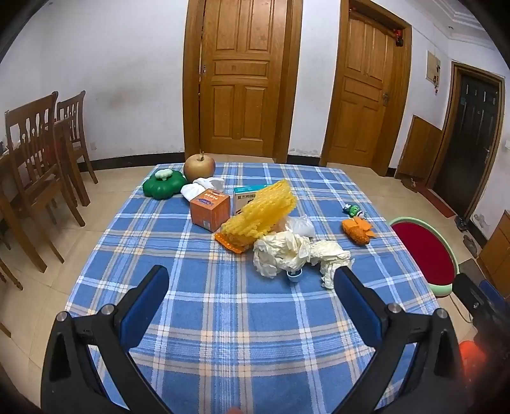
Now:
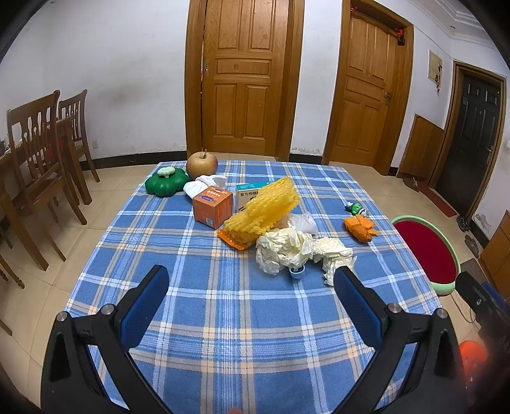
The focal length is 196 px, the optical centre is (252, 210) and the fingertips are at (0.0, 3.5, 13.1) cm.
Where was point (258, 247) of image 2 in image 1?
[255, 250]
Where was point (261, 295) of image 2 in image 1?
[258, 298]
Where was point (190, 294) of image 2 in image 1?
[187, 298]
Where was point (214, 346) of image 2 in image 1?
[212, 349]
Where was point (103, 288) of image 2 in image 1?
[101, 291]
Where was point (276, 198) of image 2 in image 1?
[273, 201]
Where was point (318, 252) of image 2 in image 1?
[316, 255]
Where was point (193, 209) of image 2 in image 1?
[191, 212]
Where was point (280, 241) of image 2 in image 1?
[277, 244]
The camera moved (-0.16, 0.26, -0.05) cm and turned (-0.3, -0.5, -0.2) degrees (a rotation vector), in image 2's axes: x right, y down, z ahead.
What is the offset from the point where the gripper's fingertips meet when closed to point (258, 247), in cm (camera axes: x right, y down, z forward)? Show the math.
Match in image 1: (255, 250)
Lens distortion: small
Corrected for the turn = (255, 250) rotated by (0.3, 0.5, 0.2) degrees = (257, 249)
Disparity in y = 249 − 247 = 2 px, too small to triangulate
Depth by eye ≈ 23.1 cm
Right of the camera = (x − centre x) × depth ÷ focal length = (258 − 252) × 23.1 ÷ 196 = 0.7 cm
Down from the camera = (y − centre y) × depth ÷ focal length = (247 − 210) × 23.1 ÷ 196 = 4.4 cm
Offset = (right, down, depth) − fingertips = (0.7, 4.4, 23.1) − (0.0, 3.5, 13.1) = (0.7, 0.9, 10.0) cm
Would the fingertips close on that exact spot? no
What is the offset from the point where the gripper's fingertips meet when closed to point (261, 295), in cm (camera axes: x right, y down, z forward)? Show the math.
Match in image 1: (258, 298)
Lens distortion: small
Corrected for the turn = (258, 298) rotated by (0.3, 0.5, 0.2) degrees = (259, 297)
Disparity in x = 259 − 261 = -2 px, too small to triangulate
Depth by eye ≈ 21.1 cm
Right of the camera ≈ 1.0 cm
Down from the camera ≈ 9.7 cm
Offset = (right, down, depth) − fingertips = (1.0, 9.7, 21.1) − (0.0, 3.5, 13.1) = (1.0, 6.2, 8.0) cm
Would the fingertips close on that exact spot? no
